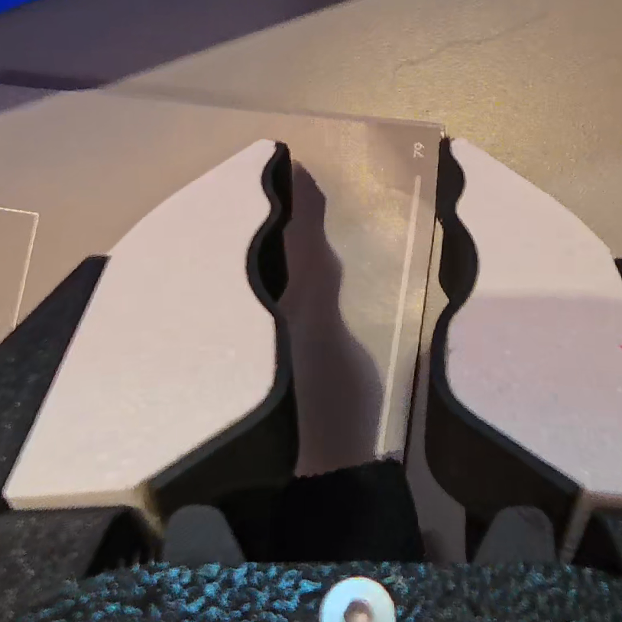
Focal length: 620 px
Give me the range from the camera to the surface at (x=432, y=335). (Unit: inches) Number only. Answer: 5.8
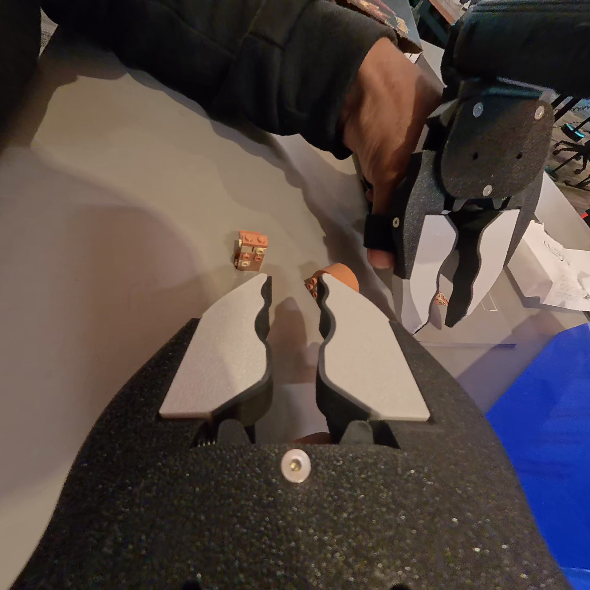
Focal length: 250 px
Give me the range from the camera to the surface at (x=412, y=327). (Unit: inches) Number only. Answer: 7.3
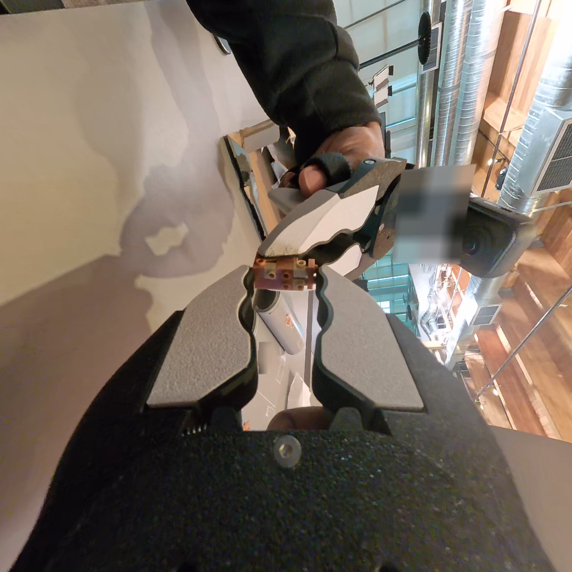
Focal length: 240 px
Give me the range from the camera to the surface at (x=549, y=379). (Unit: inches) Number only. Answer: 135.3
